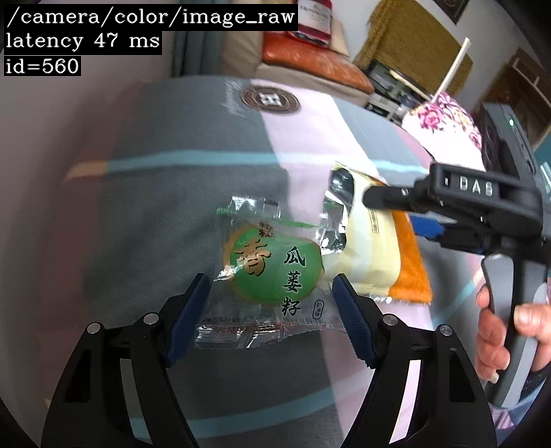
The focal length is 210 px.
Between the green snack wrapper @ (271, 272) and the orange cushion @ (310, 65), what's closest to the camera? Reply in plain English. Should be the green snack wrapper.
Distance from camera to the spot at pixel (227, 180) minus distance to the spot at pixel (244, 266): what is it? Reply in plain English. By about 71 mm.
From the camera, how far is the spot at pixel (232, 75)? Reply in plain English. Approximately 754 mm.
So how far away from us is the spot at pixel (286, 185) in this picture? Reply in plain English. Estimated at 181 mm.
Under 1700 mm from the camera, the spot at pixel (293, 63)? yes
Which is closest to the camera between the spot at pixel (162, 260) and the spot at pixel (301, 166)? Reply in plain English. That would be the spot at pixel (162, 260).
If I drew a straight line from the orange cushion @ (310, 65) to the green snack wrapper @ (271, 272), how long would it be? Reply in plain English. Around 1010 mm, point to point.
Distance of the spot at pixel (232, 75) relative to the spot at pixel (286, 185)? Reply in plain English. Best guess: 860 mm.
